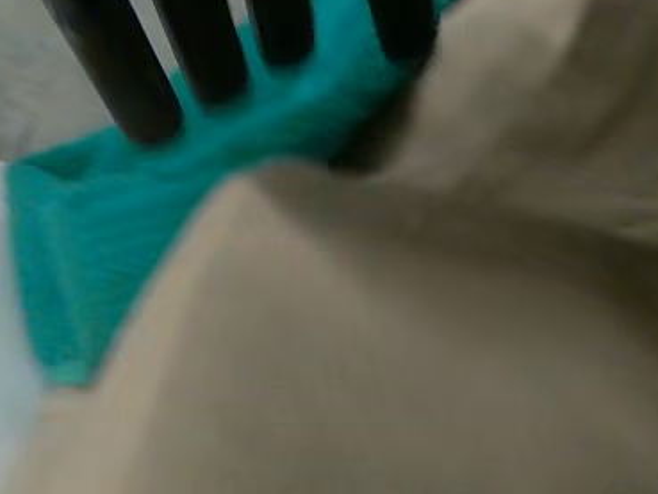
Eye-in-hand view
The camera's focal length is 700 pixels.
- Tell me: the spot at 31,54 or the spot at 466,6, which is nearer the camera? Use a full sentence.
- Depth-wise, of the spot at 31,54 and the spot at 466,6, the nearer is the spot at 466,6.
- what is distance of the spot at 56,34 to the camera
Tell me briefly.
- The spot at 56,34 sits 21 in from the camera.
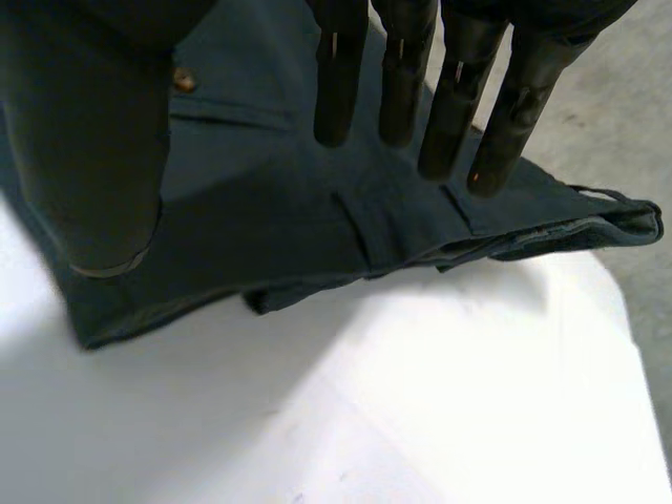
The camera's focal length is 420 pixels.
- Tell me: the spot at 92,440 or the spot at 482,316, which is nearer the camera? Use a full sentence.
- Depth-wise, of the spot at 92,440 and the spot at 482,316, the nearer is the spot at 92,440.
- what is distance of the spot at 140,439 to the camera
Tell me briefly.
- The spot at 140,439 sits 6 in from the camera.
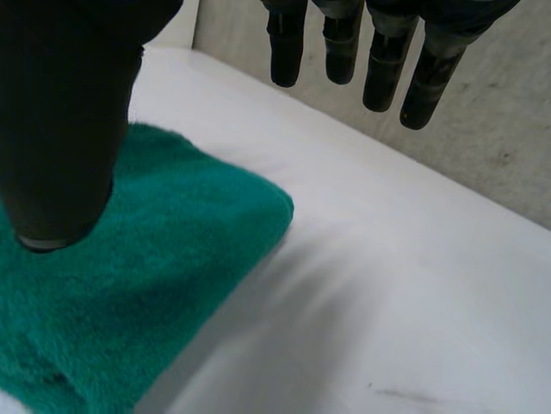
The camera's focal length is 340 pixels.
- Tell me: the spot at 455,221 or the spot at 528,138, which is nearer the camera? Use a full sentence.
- Depth-wise, of the spot at 455,221 and the spot at 528,138, the nearer is the spot at 455,221.
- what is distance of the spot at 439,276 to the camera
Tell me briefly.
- The spot at 439,276 sits 13 in from the camera.
